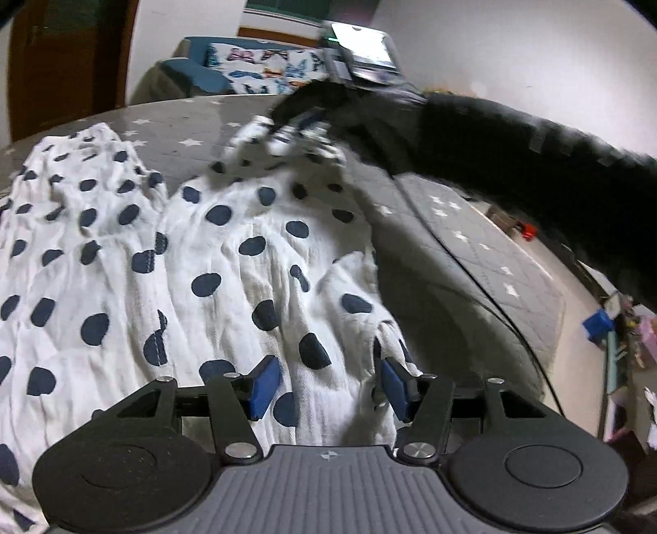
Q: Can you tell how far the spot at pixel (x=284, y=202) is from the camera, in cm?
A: 26.7cm.
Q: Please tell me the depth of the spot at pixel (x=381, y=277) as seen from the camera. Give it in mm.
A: 256mm.
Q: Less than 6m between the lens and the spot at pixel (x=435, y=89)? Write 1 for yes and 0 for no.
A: 1
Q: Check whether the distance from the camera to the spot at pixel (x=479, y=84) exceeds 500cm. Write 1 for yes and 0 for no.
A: 0
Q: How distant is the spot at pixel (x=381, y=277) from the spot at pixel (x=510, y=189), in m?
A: 0.140m.
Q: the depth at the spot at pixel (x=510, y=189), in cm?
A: 22.2cm.
